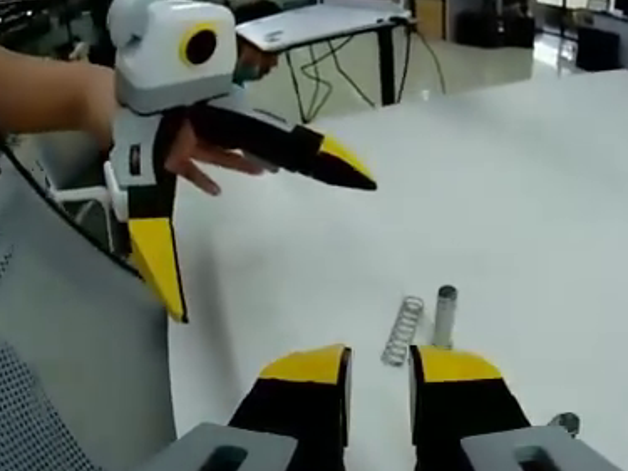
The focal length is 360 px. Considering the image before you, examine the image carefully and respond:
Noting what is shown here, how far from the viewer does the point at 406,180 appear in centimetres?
38.3

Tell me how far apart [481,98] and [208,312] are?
0.565 meters

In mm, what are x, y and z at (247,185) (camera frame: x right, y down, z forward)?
(-83, -60, 429)

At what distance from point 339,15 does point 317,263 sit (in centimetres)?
50.2

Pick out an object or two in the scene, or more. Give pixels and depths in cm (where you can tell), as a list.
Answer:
- spring (401, 329): 23.6 cm
- grey mesh chair (4, 364)
- pin (446, 315): 18.9 cm

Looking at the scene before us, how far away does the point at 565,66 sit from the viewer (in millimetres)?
3238

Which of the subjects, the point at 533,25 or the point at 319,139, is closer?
the point at 319,139

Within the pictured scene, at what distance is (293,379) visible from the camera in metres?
0.090

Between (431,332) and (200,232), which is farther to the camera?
(200,232)

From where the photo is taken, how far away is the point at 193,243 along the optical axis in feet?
1.165

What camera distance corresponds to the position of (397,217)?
33.6 cm

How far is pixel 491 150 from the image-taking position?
40.6cm

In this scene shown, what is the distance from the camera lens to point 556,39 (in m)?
3.714

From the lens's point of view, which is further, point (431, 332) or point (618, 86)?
point (618, 86)

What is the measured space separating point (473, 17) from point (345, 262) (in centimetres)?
511.8

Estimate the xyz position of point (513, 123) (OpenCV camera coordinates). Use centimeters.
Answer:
(30.1, -16.8, 46.0)

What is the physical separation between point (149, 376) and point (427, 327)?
209 mm

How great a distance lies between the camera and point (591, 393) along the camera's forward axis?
15.8 cm
